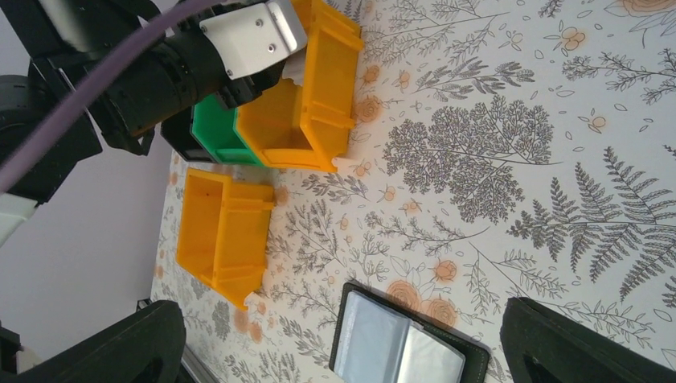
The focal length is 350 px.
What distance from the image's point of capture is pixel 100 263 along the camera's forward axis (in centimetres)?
72.0

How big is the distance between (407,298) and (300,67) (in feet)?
0.940

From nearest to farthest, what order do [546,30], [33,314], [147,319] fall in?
[147,319] < [546,30] < [33,314]

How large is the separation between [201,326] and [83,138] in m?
0.455

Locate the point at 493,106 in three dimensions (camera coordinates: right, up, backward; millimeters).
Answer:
(131, 71, -289)

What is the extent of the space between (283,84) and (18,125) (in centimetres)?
28.0

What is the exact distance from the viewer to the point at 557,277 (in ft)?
0.820

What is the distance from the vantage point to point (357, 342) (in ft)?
1.158

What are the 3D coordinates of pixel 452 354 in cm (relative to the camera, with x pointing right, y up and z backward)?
(9.6, -13.7, -28.8)

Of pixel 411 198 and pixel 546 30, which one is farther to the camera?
pixel 411 198

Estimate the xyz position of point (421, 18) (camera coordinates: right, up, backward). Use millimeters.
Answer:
(83, 172, -343)

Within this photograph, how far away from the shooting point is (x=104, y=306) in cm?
74.4

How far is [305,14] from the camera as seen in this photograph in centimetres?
36.8

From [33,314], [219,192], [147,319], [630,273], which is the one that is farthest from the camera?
[33,314]

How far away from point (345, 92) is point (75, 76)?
241mm

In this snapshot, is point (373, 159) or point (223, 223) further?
point (223, 223)

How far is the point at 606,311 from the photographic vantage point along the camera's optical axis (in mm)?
229

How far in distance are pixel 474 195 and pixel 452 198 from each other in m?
0.020

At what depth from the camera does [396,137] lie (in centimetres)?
35.3

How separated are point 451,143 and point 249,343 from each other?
1.305ft

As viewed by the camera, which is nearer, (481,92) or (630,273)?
(630,273)

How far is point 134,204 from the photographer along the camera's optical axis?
741mm

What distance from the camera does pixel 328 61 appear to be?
354 millimetres
